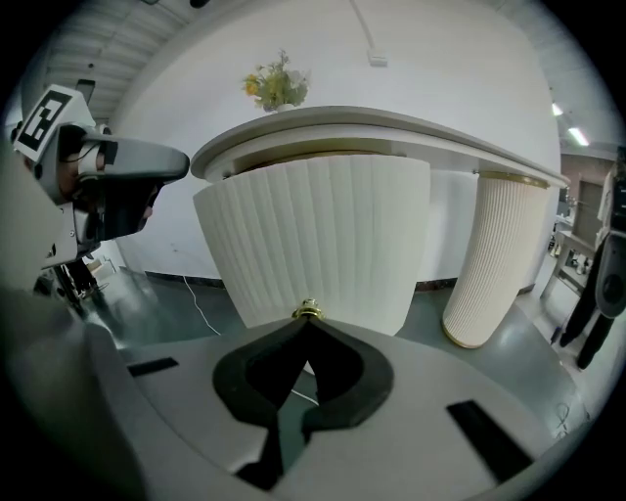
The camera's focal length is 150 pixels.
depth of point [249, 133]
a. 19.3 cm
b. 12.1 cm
b
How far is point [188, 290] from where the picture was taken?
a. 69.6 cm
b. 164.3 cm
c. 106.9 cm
c
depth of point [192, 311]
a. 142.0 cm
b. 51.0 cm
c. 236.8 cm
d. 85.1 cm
d
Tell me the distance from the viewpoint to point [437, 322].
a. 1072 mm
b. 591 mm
b
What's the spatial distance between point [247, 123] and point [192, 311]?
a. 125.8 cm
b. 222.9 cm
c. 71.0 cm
a
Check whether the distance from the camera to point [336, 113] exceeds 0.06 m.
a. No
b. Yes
b
